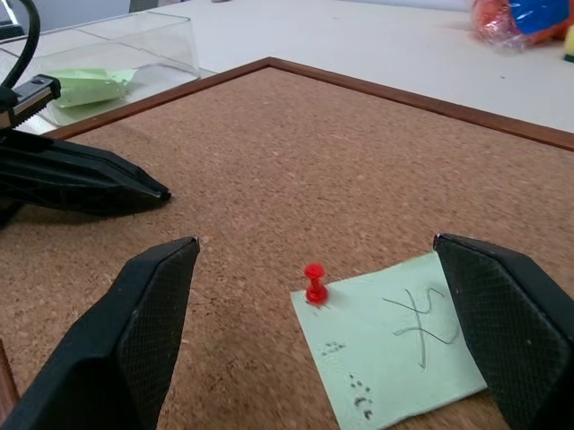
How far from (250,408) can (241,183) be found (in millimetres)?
114

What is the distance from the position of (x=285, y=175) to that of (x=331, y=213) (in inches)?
1.58

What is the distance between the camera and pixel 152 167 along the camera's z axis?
0.676ft

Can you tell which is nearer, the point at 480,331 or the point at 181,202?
the point at 480,331

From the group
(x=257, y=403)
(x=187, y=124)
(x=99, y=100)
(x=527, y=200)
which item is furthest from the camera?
(x=99, y=100)

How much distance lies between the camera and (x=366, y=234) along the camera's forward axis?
0.497 feet

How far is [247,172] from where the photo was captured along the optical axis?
195 mm

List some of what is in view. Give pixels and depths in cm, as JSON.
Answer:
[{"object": "note", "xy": [389, 354], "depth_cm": 10.8}]

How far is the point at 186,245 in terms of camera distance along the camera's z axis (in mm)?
89

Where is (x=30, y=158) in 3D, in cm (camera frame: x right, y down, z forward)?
(-11.1, -2.6, 15.7)

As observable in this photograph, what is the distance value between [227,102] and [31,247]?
17.1 centimetres

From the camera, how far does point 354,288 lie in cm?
12.9

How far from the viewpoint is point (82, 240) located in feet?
0.528

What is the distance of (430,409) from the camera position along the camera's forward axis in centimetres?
9.6

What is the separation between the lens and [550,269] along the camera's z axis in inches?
5.12

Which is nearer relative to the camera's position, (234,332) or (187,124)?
(234,332)

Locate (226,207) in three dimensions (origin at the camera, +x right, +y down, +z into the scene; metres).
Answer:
(-0.026, -0.004, 0.172)

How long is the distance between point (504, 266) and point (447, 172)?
0.396ft
